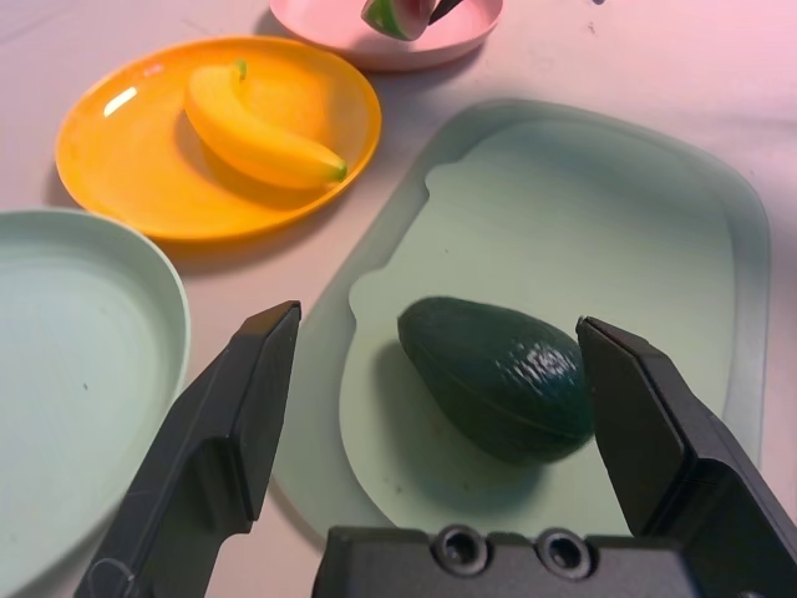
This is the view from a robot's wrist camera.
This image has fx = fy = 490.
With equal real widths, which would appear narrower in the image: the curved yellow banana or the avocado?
the curved yellow banana
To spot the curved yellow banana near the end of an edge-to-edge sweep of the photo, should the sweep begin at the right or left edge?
right
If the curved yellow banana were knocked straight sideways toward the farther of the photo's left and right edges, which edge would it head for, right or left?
right
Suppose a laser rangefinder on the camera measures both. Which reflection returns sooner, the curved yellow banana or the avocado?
the avocado
